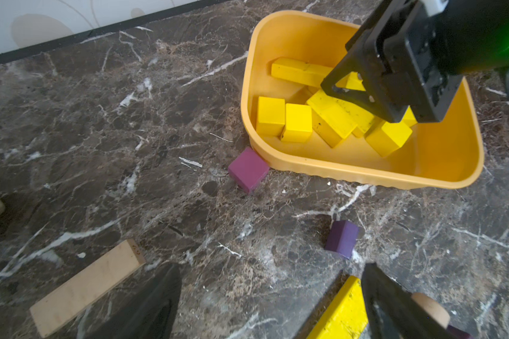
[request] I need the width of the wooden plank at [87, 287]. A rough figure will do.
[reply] 1in.
